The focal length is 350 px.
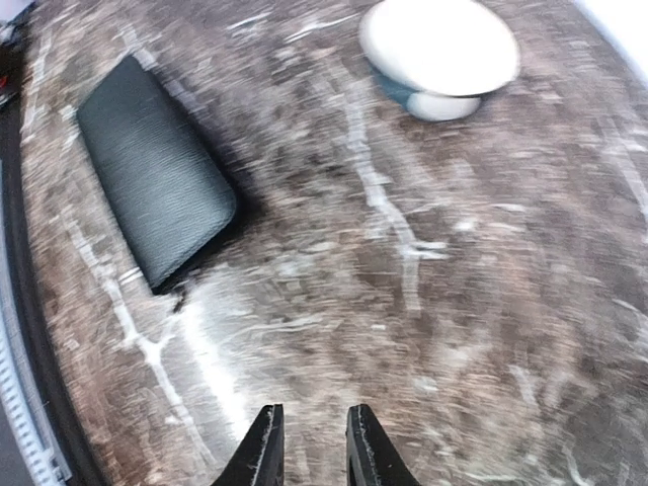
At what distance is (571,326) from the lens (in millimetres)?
216

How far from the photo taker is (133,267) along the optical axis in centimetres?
27.0

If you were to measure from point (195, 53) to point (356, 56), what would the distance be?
0.544 feet

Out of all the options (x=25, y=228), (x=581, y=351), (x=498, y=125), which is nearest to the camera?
(x=581, y=351)

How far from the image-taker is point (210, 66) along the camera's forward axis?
11.88 inches

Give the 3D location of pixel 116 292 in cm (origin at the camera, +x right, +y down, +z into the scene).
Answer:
(-17.2, 4.2, 26.7)

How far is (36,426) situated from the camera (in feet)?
0.813

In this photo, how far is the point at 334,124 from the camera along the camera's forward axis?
0.890ft

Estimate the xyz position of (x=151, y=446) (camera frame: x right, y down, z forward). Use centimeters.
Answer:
(-13.8, 17.1, 23.7)

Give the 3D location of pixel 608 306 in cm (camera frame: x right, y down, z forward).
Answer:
(24.3, 5.2, 21.3)

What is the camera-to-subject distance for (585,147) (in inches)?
9.46

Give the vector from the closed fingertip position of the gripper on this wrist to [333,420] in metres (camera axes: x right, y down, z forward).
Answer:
(0.013, 0.075, 0.134)

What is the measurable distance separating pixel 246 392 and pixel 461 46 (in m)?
0.296

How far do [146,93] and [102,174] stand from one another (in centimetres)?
8.0

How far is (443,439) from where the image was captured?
0.214 meters

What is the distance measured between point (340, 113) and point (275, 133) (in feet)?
0.184

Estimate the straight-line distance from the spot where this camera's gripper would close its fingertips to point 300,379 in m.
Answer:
0.150

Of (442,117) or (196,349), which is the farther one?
(196,349)

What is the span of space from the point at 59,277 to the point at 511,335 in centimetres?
40.5

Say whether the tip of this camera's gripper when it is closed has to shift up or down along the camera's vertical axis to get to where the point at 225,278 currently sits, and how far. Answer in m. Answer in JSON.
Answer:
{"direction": "up", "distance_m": 0.025}

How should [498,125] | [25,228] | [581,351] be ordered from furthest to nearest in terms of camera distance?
[25,228], [498,125], [581,351]

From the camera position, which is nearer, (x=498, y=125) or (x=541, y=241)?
(x=541, y=241)

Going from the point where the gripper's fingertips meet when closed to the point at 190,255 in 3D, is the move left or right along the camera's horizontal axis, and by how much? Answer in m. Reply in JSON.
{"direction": "left", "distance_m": 0.088}

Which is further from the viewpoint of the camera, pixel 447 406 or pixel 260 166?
pixel 260 166

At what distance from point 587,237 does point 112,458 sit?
458 mm

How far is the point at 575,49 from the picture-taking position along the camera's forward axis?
10.23 inches

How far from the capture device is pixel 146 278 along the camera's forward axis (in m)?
0.244
